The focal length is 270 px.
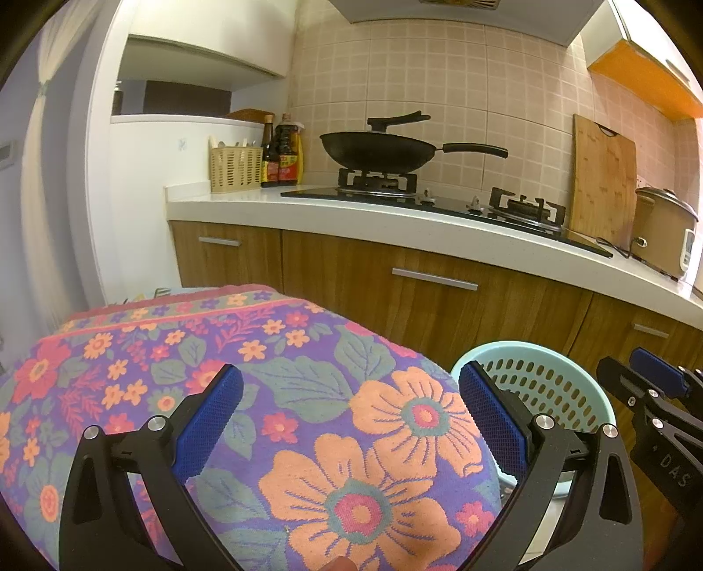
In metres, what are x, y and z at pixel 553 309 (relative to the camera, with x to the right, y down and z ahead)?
(0.349, 0.032, 0.371)

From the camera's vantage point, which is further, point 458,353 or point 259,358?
point 458,353

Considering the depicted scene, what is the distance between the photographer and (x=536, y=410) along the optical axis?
368 mm

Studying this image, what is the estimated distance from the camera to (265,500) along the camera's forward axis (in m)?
0.124

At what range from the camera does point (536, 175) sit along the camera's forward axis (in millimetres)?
729

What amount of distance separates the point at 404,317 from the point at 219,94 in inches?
51.12

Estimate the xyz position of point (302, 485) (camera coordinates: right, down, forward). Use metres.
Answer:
(-0.031, 0.124, 0.137)

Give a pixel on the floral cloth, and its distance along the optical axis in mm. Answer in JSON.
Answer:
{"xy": [308, 395], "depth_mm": 211}

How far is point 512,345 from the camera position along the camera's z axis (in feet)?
1.233

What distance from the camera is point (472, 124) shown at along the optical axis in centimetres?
75.3

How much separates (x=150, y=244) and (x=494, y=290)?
0.809 m

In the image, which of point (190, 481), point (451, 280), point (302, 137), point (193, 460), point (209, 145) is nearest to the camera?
point (193, 460)

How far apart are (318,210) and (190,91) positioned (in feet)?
3.318

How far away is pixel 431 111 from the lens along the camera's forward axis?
786 millimetres

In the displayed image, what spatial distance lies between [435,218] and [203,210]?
1.691 ft

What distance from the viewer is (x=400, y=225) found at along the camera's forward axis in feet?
1.344

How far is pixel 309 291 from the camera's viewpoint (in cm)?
54.1

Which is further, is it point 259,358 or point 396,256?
point 396,256
